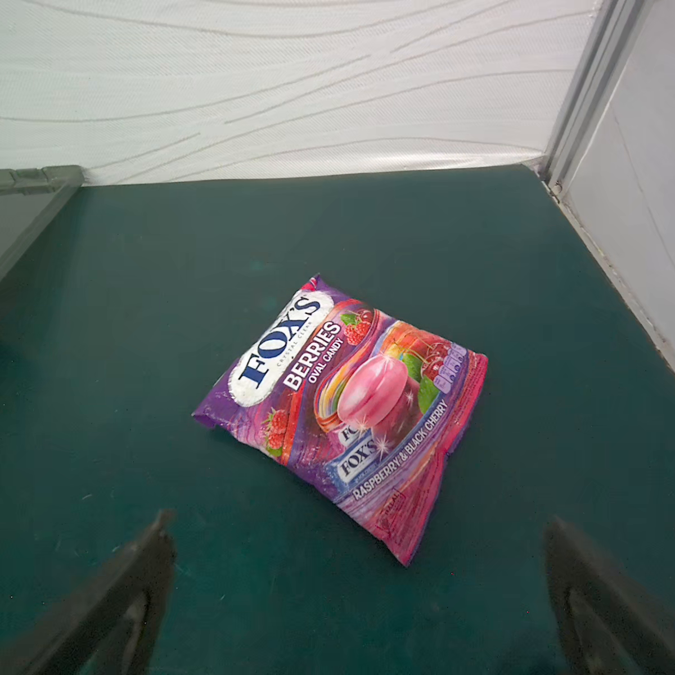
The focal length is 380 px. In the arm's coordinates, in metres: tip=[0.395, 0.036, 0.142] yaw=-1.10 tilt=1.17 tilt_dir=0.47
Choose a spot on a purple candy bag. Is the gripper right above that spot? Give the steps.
Purple candy bag: at (344, 409)
Spot straight below the gripper: (349, 608)
Gap right in the image ≈ -0.003 m
Gap up in the image ≈ 0.088 m
Image right, in the arm's axes = (cos(yaw), sin(yaw)) = (cos(-1.10), sin(-1.10)) = (0.454, -0.891)
Image up, in the arm's axes = (-sin(yaw), cos(yaw)) = (0.891, 0.454)
Move = gap right × image right + gap up × image up = -0.003 × (0.454, -0.891) + 0.088 × (0.891, 0.454) = (0.077, 0.043) m
Target = tip + move = (0.395, 0.036) + (0.077, 0.043) = (0.472, 0.079) m
Length of the move = √(0.077² + 0.043²) = 0.088 m
Lined up (within 0.02 m)? 0.088 ≥ 0.02, so no
